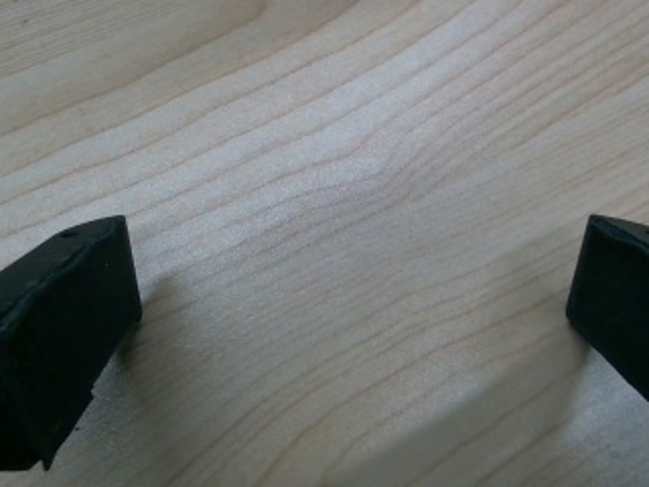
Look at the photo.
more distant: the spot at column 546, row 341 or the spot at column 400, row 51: the spot at column 400, row 51
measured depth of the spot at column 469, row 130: 11.6 centimeters
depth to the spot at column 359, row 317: 9.7 centimeters
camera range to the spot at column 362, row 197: 10.8 centimeters
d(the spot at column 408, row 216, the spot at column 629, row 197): 5.7 centimeters
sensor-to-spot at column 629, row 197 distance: 11.0 centimeters
